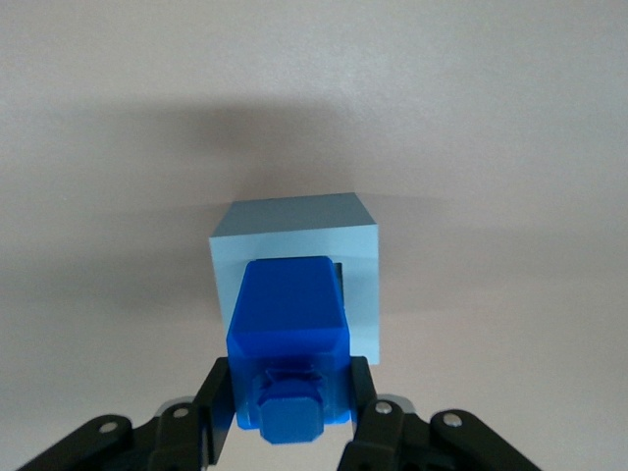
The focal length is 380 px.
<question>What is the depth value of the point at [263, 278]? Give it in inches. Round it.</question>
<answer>7</answer>
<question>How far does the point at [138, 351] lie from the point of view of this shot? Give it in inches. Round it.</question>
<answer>12</answer>
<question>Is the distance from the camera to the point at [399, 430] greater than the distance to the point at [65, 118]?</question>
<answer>No</answer>
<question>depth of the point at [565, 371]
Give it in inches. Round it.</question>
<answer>14</answer>
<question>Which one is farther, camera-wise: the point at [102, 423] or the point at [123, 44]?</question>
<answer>point at [123, 44]</answer>
